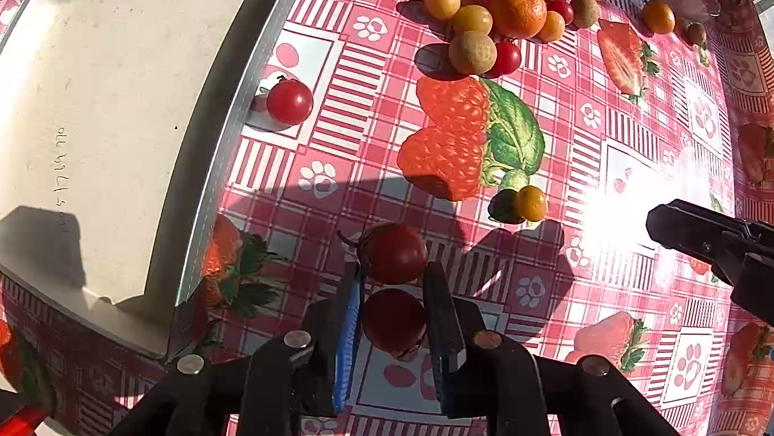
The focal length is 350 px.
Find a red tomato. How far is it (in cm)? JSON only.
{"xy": [290, 101], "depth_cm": 16.2}
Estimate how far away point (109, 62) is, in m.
0.159
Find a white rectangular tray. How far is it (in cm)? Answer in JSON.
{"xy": [112, 106], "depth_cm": 15.5}
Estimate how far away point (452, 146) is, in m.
0.193
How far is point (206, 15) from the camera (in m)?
0.177
